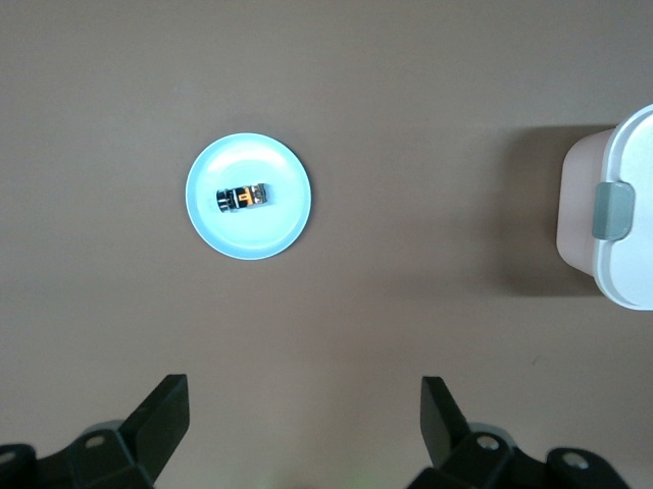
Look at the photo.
Tell me the distance from the viewpoint to the point at (62, 341). Roughly is fine.
Answer:
64 cm.
Tell me the distance from the viewpoint to the point at (198, 292). Roughly is fine.
Answer:
62 cm.
Tell me the distance from the viewpoint to the point at (455, 54). Roughly is fine.
Answer:
56 cm.
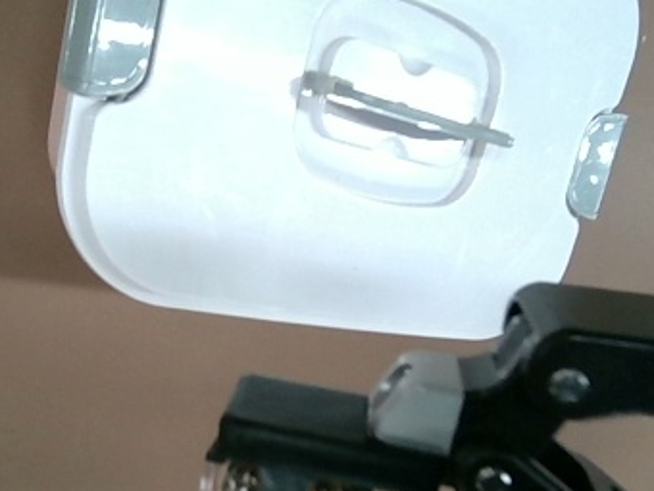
Tell me the distance from the viewpoint to the point at (252, 339). Roughly is fine.
Answer:
55 cm.
Tell me the distance from the viewpoint to the point at (237, 155). Roughly is fine.
Answer:
35 cm.
Tell me the distance from the viewpoint to the point at (329, 347). Roughly is fine.
Answer:
59 cm.
